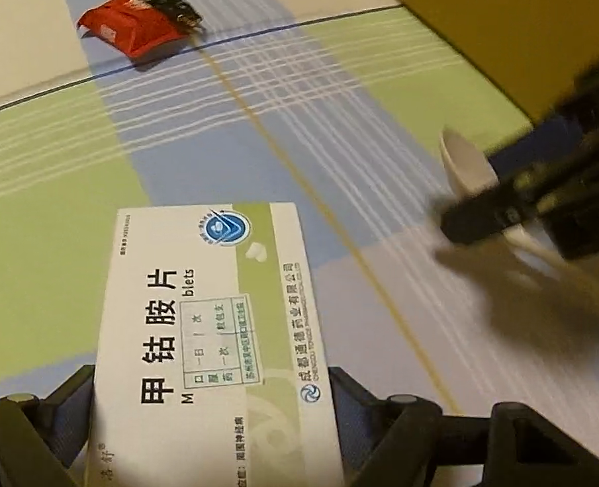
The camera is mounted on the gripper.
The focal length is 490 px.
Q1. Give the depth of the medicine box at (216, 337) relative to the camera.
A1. It's about 13.4cm away.

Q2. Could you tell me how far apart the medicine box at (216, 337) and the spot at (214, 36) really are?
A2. I'd say 22.0cm.

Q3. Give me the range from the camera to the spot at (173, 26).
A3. Approximately 27.1cm.

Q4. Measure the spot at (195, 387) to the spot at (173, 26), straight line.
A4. It comes to 22.9cm.

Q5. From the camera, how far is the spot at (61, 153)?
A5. Depth: 21.9cm.

